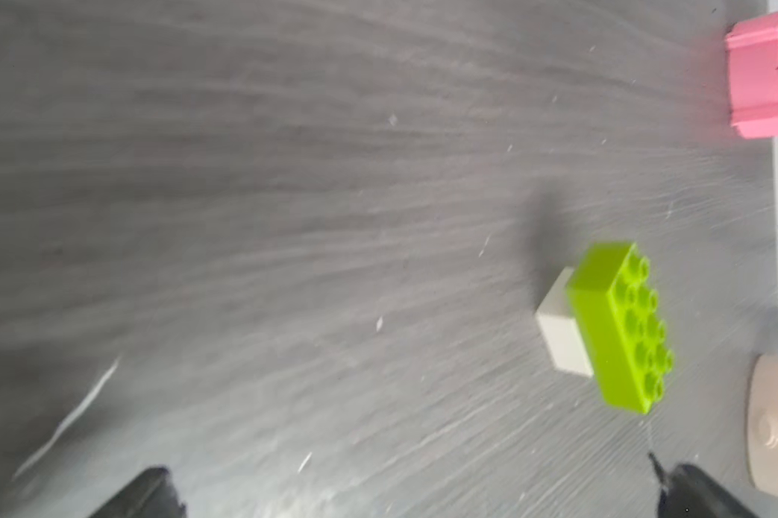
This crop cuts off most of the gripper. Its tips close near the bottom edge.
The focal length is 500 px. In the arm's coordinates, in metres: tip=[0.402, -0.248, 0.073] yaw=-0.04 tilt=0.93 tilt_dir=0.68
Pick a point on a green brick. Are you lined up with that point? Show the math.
Green brick: at (613, 297)
Going straight down, the gripper lands at: (269, 431)
Offset right in the picture ≈ 0.119 m
Offset up in the picture ≈ 0.029 m
Picture right, in the arm's axes = (cos(yaw), sin(yaw)) = (cos(-0.04), sin(-0.04)) = (0.999, -0.040)
Picture up, in the arm's axes = (-sin(yaw), cos(yaw)) = (0.040, 0.999)
Move = offset right × picture right + offset up × picture up = 0.119 × (0.999, -0.040) + 0.029 × (0.040, 0.999) = (0.120, 0.024) m
Goal = tip + move = (0.402, -0.248) + (0.120, 0.024) = (0.522, -0.224) m
Distance to move = √(0.120² + 0.024²) = 0.122 m
Lined up (within 0.02 m)? 0.122 ≥ 0.02, so no
